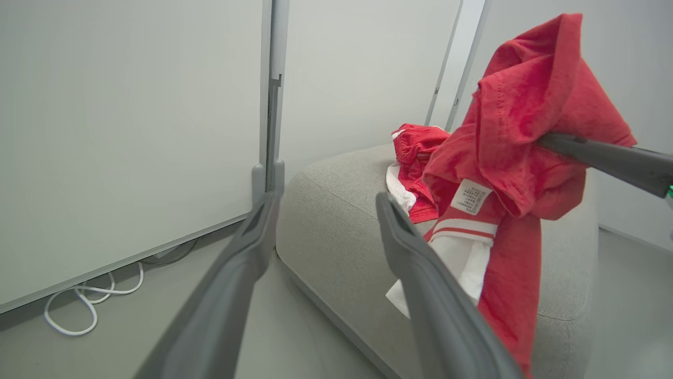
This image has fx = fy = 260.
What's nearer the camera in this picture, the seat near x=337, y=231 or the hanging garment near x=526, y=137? hanging garment
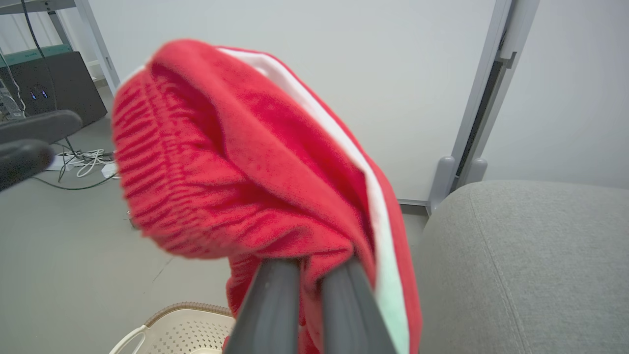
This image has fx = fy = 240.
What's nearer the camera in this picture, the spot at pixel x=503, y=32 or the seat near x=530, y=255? seat near x=530, y=255
